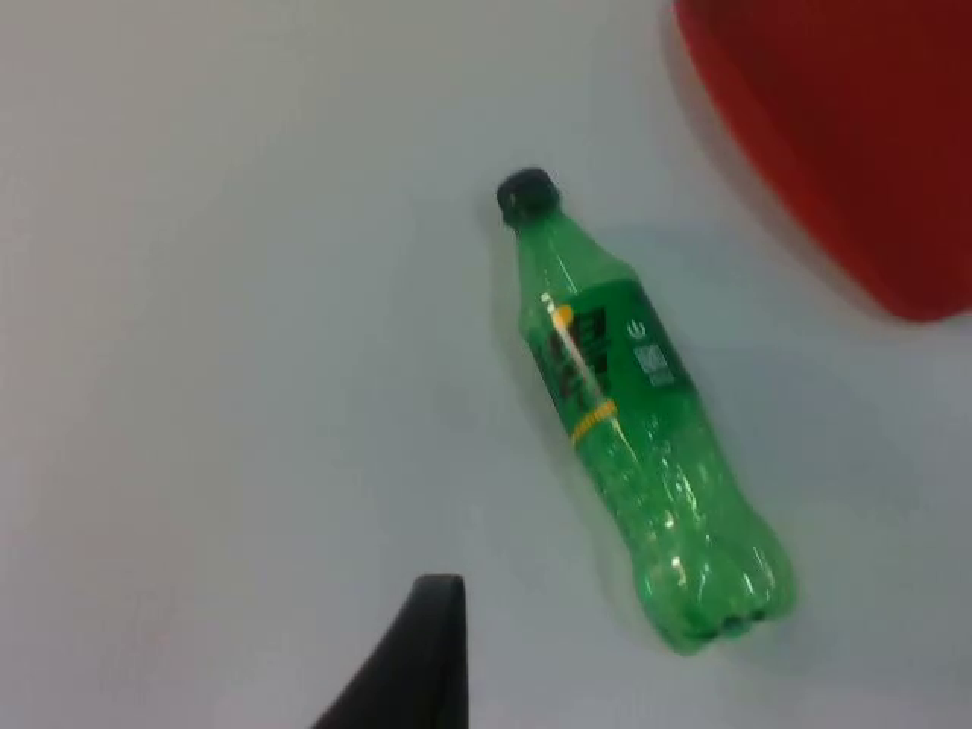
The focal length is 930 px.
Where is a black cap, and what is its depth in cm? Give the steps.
Pixel: (527, 196)
Edges: (502, 208), (552, 183)
Size in the image = √((552 − 502)² + (208 − 183)²) = 56 px
Physical size ≈ 2.7 cm
Depth = focal length × physical size ÷ size in the image = 930 × 2.7 ÷ 56 = 44.8 cm
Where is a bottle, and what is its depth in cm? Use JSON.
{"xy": [714, 576], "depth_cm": 37.3}
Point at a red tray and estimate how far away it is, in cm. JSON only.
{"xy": [842, 94], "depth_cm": 54.5}
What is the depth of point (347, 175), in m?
0.50
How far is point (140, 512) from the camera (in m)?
0.41
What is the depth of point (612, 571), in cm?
41.6
